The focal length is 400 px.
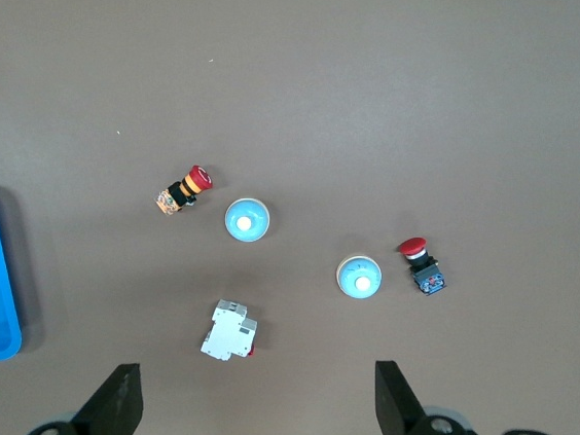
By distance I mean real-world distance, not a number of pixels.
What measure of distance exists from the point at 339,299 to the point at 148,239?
301 mm

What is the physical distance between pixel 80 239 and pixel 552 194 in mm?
695

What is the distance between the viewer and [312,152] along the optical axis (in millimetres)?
568

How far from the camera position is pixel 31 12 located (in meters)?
0.545

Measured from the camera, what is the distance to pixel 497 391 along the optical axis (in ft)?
2.024

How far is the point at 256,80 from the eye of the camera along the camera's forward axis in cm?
55.4

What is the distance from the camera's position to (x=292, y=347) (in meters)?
0.613

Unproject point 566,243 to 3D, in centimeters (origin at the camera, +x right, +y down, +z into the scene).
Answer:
(40.3, 3.8, 58.1)

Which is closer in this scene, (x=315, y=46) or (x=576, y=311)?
(x=315, y=46)

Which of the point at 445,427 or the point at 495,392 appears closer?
the point at 445,427

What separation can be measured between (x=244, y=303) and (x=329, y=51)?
15.08 inches

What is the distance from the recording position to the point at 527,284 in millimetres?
591

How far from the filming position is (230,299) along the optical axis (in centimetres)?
60.3

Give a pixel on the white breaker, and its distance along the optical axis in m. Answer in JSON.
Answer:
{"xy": [229, 331], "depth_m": 0.571}

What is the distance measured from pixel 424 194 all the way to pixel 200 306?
373 millimetres

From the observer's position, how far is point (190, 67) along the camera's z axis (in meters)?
0.553

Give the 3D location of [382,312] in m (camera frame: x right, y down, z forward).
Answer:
(0.139, 0.144, 0.602)
